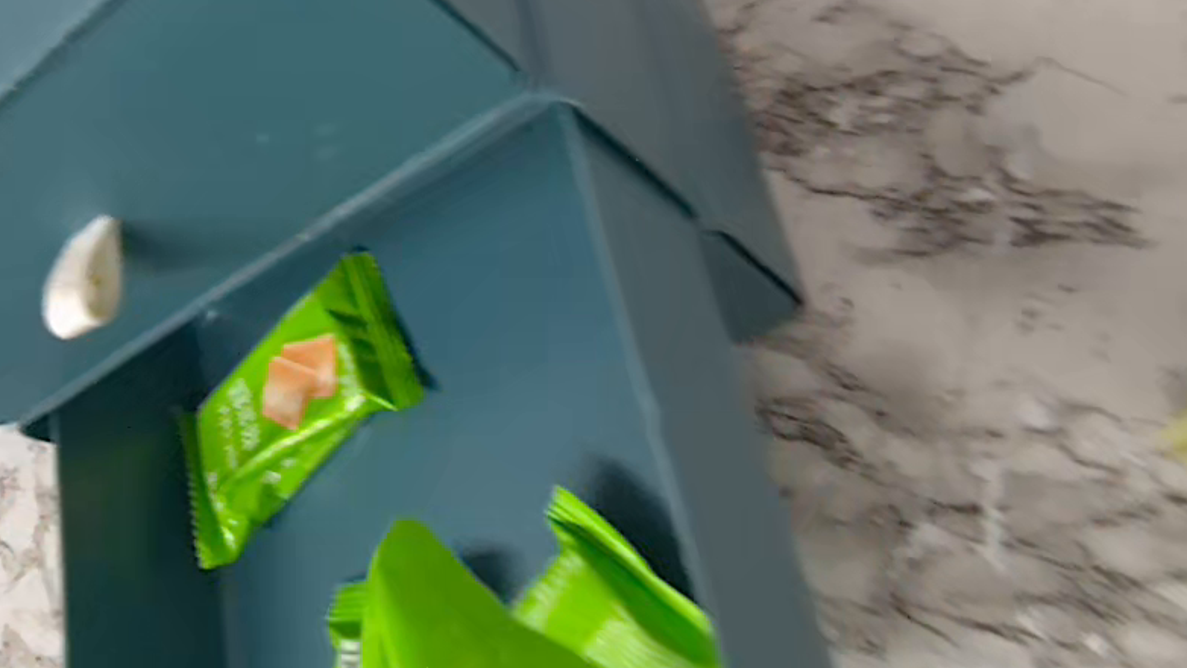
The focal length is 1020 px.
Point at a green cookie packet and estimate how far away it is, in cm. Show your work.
Location: (324, 371)
Endpoints: (190, 495), (395, 317)
Apparent size = √((395 - 190)² + (495 - 317)²) = 271 px
Physical size ≈ 8.5 cm
Distance = focal length · physical size / apparent size = 1020 · 8.5 / 271 = 32.0 cm
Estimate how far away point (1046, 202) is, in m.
0.28
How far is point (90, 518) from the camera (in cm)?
29.0
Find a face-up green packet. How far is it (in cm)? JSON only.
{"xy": [597, 604], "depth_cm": 22.6}
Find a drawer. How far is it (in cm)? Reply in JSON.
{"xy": [273, 73], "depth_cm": 18.5}
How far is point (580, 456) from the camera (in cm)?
25.2
